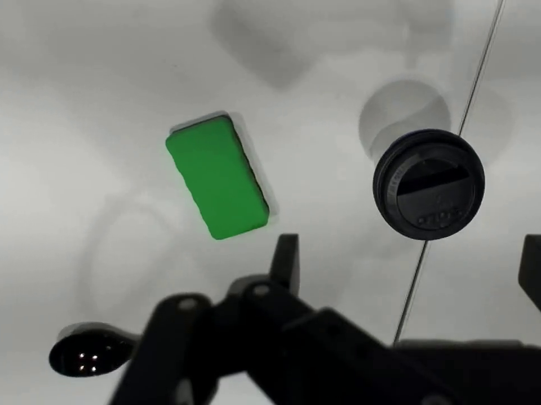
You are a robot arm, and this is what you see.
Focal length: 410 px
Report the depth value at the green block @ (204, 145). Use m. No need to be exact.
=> 0.35
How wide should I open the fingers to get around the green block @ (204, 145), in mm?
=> 57
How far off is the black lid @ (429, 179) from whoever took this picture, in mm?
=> 279
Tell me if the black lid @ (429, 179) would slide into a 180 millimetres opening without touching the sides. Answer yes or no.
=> Yes
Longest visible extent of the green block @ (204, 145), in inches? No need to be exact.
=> 4
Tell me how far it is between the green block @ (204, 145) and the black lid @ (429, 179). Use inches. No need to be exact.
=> 7
